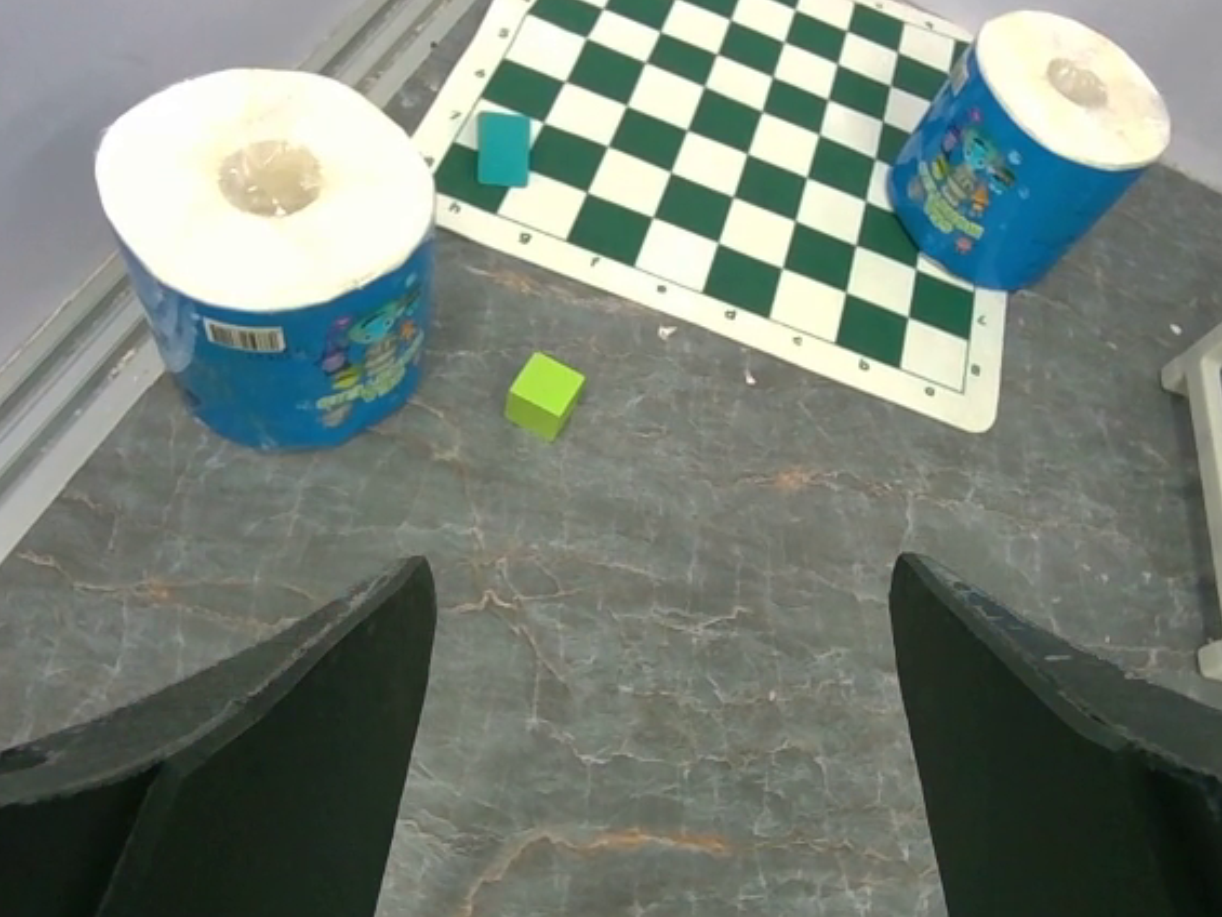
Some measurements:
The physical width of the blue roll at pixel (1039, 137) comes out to 0.144 meters.
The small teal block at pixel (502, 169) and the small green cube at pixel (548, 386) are 0.141 meters apart.
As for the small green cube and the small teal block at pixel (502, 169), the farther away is the small teal block.
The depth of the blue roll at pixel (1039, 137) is 0.449 meters.
